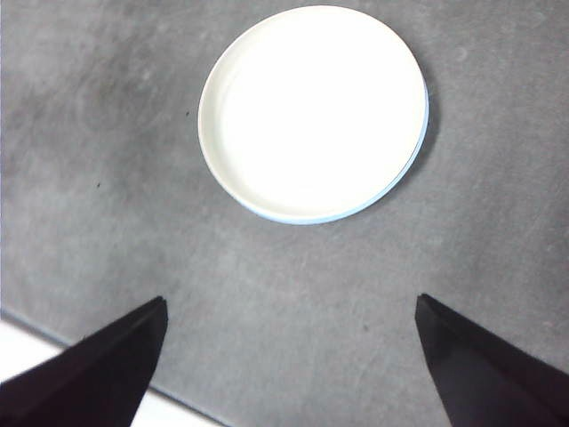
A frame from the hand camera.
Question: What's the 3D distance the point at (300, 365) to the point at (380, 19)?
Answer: 336 mm.

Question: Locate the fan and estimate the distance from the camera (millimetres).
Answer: This image doesn't seem to have a fan in it.

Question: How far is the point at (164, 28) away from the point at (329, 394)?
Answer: 427 mm.

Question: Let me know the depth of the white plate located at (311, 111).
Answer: 387 mm.

